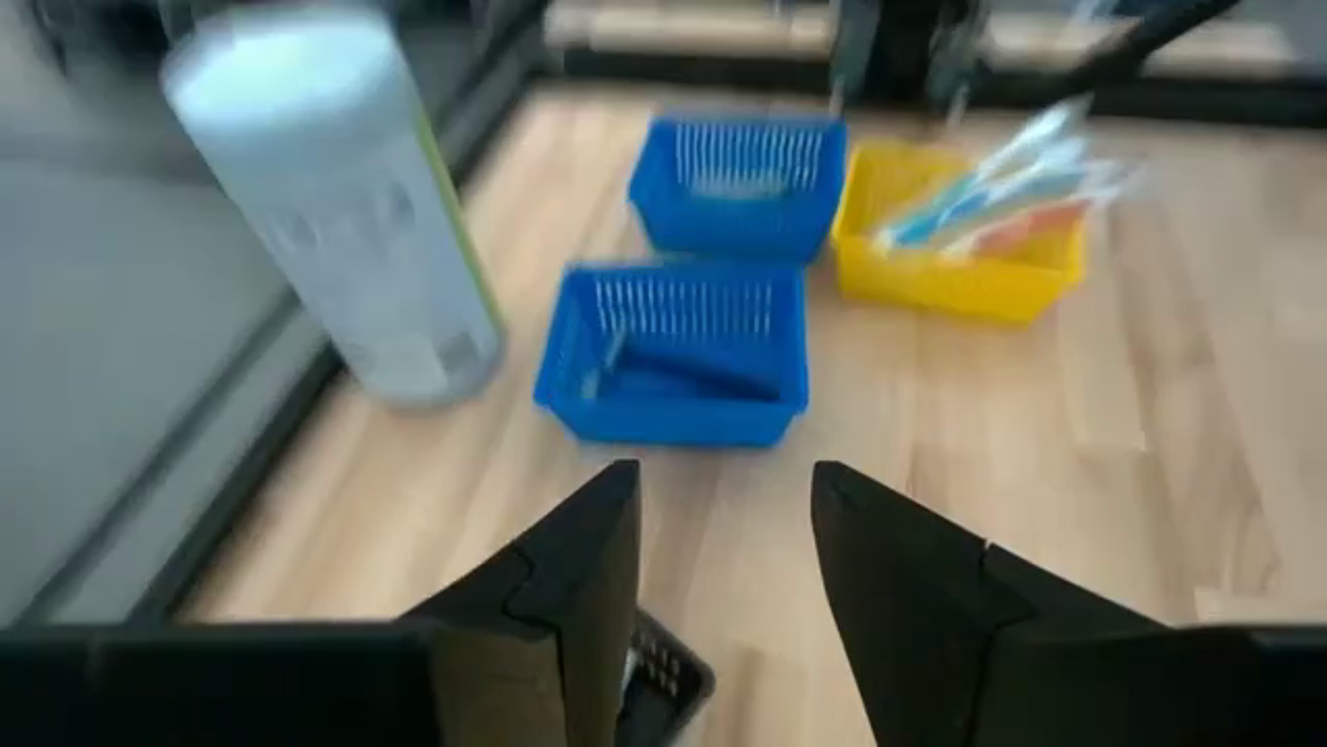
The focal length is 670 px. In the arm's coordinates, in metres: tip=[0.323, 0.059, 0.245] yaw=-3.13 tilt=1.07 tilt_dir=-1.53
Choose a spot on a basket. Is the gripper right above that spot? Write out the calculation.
Basket: pixel (911, 274)
Going straight down, the gripper lands: below the image
Gap right in the image ≈ 0.137 m
Gap up in the image ≈ 0.289 m
Image right, in the arm's axes = (cos(yaw), sin(yaw)) = (cos(-3.13), sin(-3.13)) = (-1.000, -0.012)
Image up, in the arm's axes = (-sin(yaw), cos(yaw)) = (0.012, -1.000)
Move = gap right × image right + gap up × image up = 0.137 × (-1.000, -0.012) + 0.289 × (0.012, -1.000) = (-0.134, -0.291) m
Target = tip + move = (0.323, 0.059) + (-0.134, -0.291) = (0.189, -0.232) m
Length of the move = √((-0.134)² + (-0.291)²) = 0.320 m
Lined up (within 0.02 m)? 0.320 ≥ 0.02, so no
